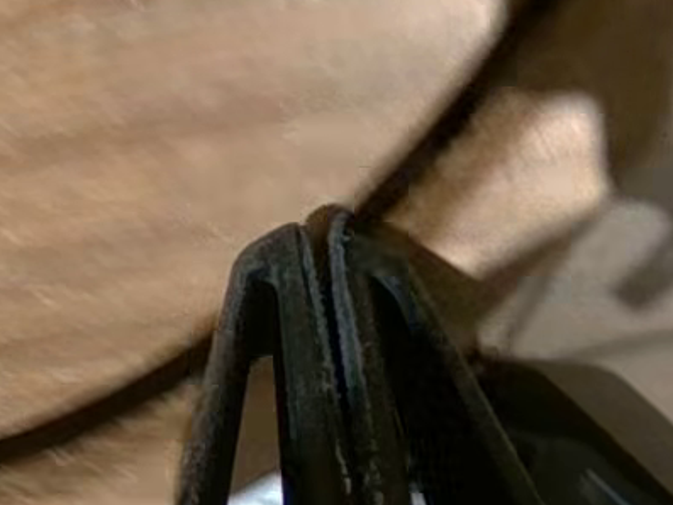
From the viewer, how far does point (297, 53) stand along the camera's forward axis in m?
0.128

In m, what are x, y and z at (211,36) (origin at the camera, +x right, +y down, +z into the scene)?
(-0.015, -0.026, 0.132)

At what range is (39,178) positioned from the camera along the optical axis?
0.144 m

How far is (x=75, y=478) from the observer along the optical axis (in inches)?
6.21

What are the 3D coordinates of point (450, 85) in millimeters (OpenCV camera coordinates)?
(12, -18, 119)

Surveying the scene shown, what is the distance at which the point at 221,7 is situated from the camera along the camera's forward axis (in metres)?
0.130

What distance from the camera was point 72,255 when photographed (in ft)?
0.482

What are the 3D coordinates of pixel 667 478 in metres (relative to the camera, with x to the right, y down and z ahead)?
(0.217, 0.151, 0.754)

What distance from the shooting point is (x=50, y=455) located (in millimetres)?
161

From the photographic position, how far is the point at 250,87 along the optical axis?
13.2 centimetres

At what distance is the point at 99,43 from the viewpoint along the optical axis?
0.135 meters

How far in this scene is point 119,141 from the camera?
0.457ft
